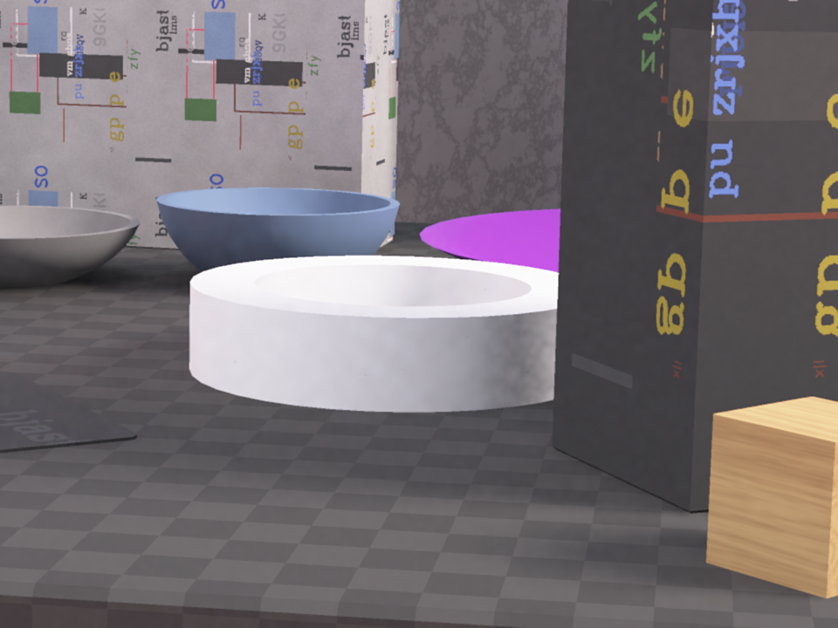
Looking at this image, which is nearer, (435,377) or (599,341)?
(599,341)

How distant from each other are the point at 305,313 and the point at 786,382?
0.457 feet

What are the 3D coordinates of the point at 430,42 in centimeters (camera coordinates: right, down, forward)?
(2.6, -59.5, 477.4)

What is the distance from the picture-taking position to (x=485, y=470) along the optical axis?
486 mm

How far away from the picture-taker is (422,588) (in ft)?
1.30

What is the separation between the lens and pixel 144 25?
2.675ft

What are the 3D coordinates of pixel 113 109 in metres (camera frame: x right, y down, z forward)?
(-0.116, -0.077, 0.823)

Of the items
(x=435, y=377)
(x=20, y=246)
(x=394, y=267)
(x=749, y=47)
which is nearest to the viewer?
(x=749, y=47)

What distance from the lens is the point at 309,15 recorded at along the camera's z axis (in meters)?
0.80

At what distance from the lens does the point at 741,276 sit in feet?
1.47

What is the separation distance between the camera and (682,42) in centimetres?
44.6

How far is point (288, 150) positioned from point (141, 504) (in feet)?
1.23

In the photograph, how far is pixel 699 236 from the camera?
443 mm

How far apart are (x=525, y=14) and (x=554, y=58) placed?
0.503 ft

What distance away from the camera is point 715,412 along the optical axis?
0.45 meters

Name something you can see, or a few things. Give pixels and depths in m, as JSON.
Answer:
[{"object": "bowl", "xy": [274, 232], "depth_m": 0.705}]

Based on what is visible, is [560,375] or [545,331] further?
[545,331]

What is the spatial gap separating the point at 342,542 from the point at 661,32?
0.13 metres
